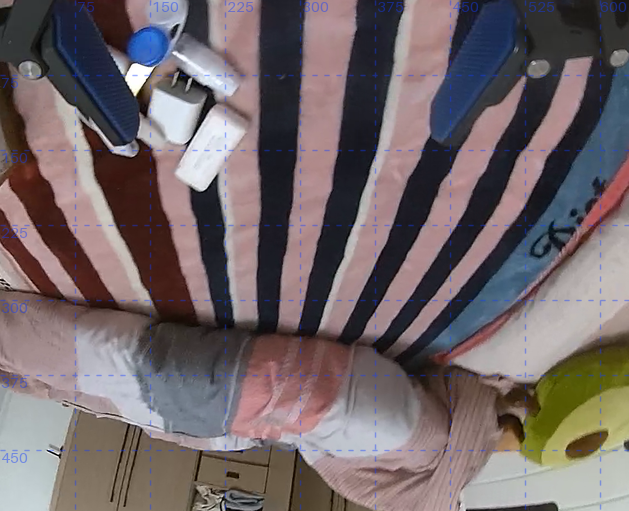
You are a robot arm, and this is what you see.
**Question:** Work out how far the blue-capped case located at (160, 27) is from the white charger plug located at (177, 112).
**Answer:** Roughly 7.2 centimeters.

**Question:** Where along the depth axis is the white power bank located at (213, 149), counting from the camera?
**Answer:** Roughly 27.5 centimeters.

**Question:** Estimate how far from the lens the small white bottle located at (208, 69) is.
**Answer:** Roughly 21.8 centimeters.

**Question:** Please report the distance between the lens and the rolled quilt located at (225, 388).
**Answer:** Roughly 51.3 centimeters.

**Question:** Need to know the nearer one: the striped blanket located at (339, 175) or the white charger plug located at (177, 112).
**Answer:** The white charger plug.

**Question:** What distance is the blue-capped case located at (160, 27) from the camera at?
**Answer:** Roughly 18.3 centimeters.

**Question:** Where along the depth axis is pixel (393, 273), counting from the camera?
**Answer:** Roughly 42.6 centimeters.

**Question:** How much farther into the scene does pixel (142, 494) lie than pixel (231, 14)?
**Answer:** Roughly 126.9 centimeters.

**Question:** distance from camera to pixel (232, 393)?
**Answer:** Roughly 51.9 centimeters.

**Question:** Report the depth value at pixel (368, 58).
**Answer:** Roughly 22.2 centimeters.

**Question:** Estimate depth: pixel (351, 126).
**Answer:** Roughly 26.7 centimeters.

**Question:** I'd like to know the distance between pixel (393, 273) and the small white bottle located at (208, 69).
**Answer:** Roughly 31.4 centimeters.

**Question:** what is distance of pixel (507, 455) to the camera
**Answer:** Roughly 90.5 centimeters.

